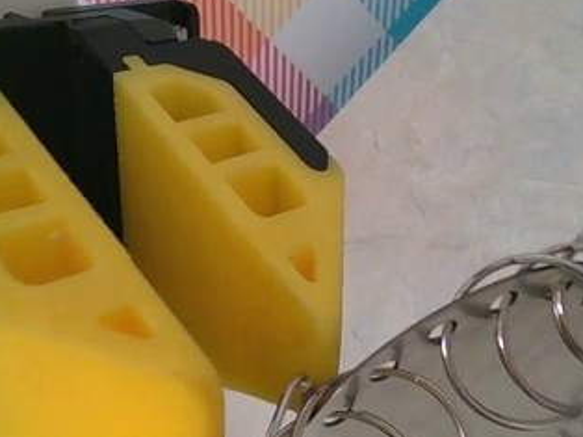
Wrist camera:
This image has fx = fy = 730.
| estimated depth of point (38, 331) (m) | 0.076 |
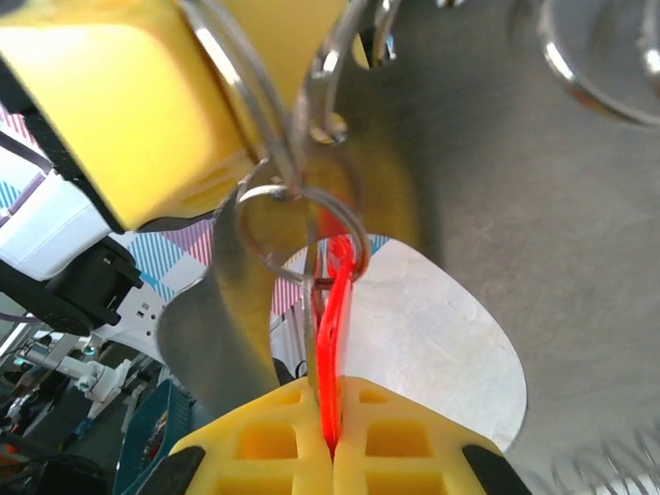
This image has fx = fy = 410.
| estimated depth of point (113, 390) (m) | 1.293 |
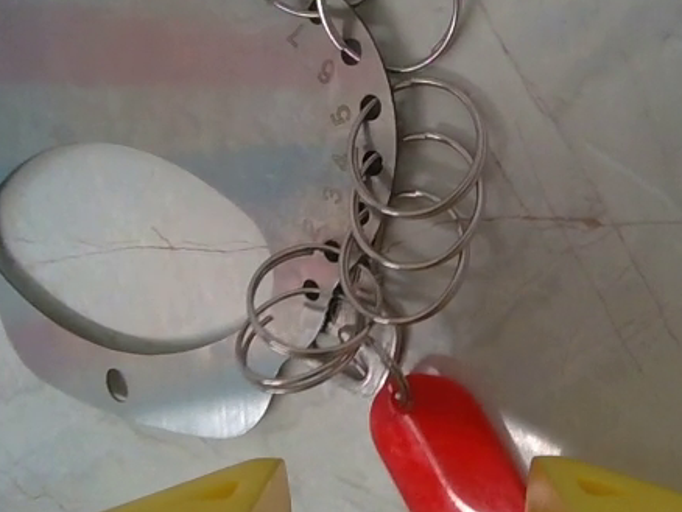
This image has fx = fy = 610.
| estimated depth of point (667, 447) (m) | 0.085 |
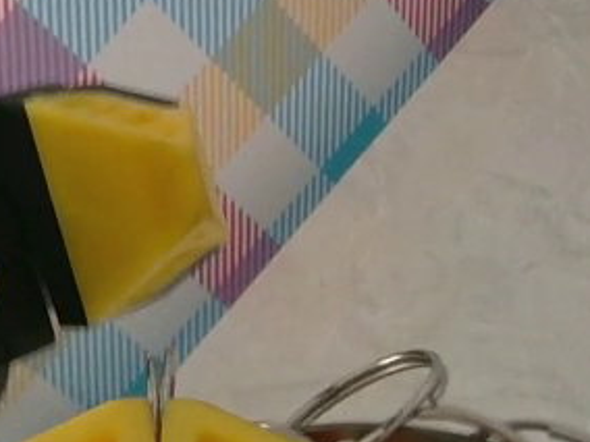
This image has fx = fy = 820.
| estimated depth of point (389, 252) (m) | 0.706 |
